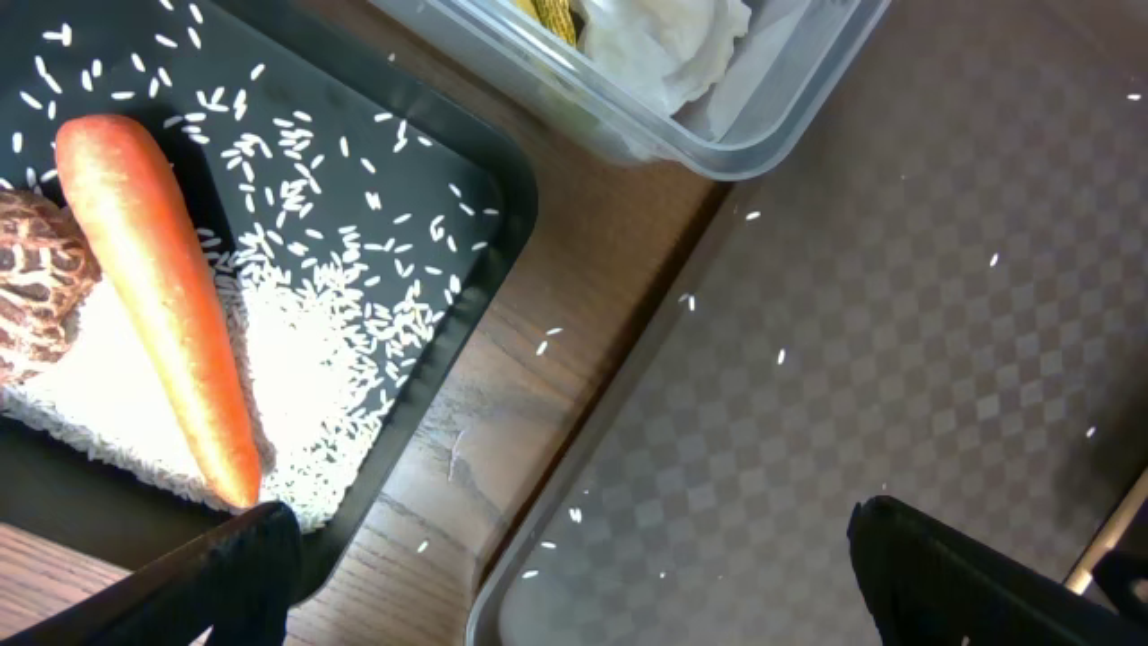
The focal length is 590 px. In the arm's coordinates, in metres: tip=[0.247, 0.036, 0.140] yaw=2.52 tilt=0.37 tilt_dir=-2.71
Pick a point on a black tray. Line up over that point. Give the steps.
Black tray: at (78, 501)
Where the gripper would land: (508, 356)
Error right in the image ~ -0.156 m
Error up in the image ~ -0.045 m
Image right, in the arm's axes = (cos(yaw), sin(yaw)) = (cos(2.52), sin(2.52)) = (-0.813, 0.582)
Image up, in the arm's axes = (-sin(yaw), cos(yaw)) = (-0.582, -0.813)
Move = error right * image right + error up * image up = -0.156 * (-0.813, 0.582) + (-0.045) * (-0.582, -0.813) = (0.153, -0.054) m
Goal = tip + move = (0.247, 0.036) + (0.153, -0.054) = (0.400, -0.018) m
Length of the move = sqrt(0.153**2 + (-0.054)**2) = 0.162 m
Lined up before moving (within 0.02 m)? 0.162 >= 0.02, so no
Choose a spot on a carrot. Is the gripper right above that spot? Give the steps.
Carrot: at (121, 189)
Where the gripper would land: (508, 356)
Error right in the image ~ -0.125 m
Error up in the image ~ 0.063 m
Image right, in the arm's axes = (cos(yaw), sin(yaw)) = (cos(2.52), sin(2.52)) = (-0.813, 0.582)
Image up, in the arm's axes = (-sin(yaw), cos(yaw)) = (-0.582, -0.813)
Move = error right * image right + error up * image up = -0.125 * (-0.813, 0.582) + 0.063 * (-0.582, -0.813) = (0.065, -0.124) m
Goal = tip + move = (0.247, 0.036) + (0.065, -0.124) = (0.312, -0.088) m
Length of the move = sqrt(0.065**2 + (-0.124)**2) = 0.140 m
Lined up (within 0.02 m)? 0.140 >= 0.02, so no
